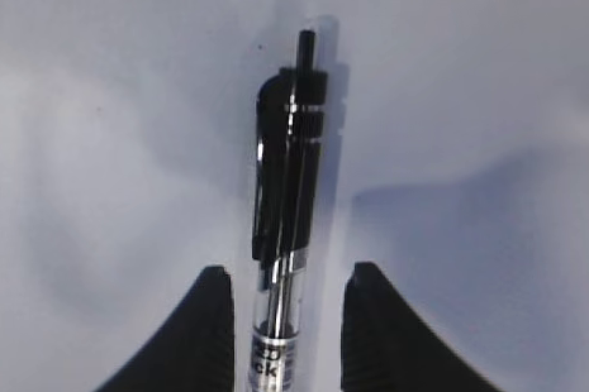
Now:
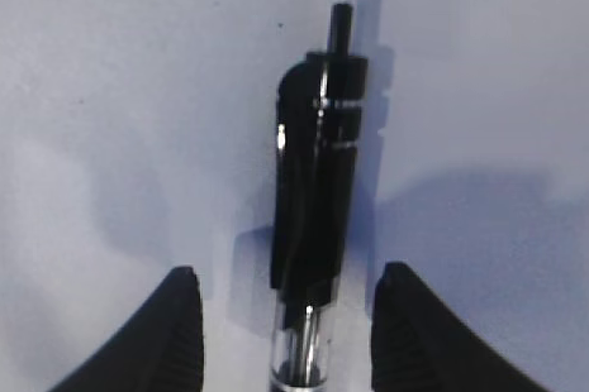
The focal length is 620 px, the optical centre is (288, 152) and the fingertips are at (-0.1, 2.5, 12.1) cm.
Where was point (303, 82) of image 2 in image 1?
[277, 92]
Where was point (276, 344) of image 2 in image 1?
[257, 303]
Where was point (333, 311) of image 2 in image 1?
[303, 275]
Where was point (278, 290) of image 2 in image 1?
[258, 260]
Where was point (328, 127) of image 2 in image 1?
[297, 126]
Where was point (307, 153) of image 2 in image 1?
[281, 147]
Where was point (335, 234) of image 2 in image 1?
[303, 212]
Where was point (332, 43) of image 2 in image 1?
[299, 61]
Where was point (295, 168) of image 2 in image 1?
[272, 159]
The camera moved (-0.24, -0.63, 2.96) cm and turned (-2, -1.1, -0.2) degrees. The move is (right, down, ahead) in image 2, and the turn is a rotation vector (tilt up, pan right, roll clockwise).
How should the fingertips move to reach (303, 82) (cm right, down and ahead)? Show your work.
In image 1: (277, 92)
Lens distortion: small
Without the rotation = (277, 92) rotated by (2, 1.1, 0.2) degrees = (289, 70)
Parallax in x = 289 − 303 = -14 px
Pixels from centre = 289 − 288 = 1 px
Depth = (focal length × move right − pixels from centre × move ahead) / parallax = (620 × (-0.24) − 1 × 2.96) / (-14) = (-148.8 − 2.96) / (-14) = -151.76 / (-14) = 10.8 cm
Right of the camera = (x − centre x) × depth / focal length = (303 − 288) × 10.8 / 620 = 0.3 cm
Down from the camera = (y − centre y) × depth / focal length = (82 − 152) × 10.8 / 620 = -1.2 cm
From the fingertips = (right, down, depth) − fingertips = (0.3, -1.2, 10.8) − (-0.1, 2.5, 12.1) = (0.4, -3.7, -1.3) cm
Is that point where the fingertips would close? no
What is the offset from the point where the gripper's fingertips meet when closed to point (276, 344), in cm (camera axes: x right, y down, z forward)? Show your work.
In image 1: (257, 303)
Lens distortion: small
Without the rotation = (257, 303) rotated by (2, 1.1, 0.2) degrees = (269, 280)
Parallax in y = 280 − 344 = -64 px
Pixels from centre = 280 − 152 = 128 px
Depth = (focal length × move down − pixels from centre × move ahead) / parallax = (620 × (-0.63) − 128 × 2.96) / (-64) = (-390.6 − 378.88) / (-64) = -769.48 / (-64) = 12.0 cm
Right of the camera = (x − centre x) × depth / focal length = (276 − 288) × 12.0 / 620 = -0.2 cm
Down from the camera = (y − centre y) × depth / focal length = (344 − 152) × 12.0 / 620 = 3.7 cm
From the fingertips = (right, down, depth) − fingertips = (-0.2, 3.7, 12.0) − (-0.1, 2.5, 12.1) = (-0.1, 1.2, -0.1) cm
Is that point where the fingertips would close? maybe
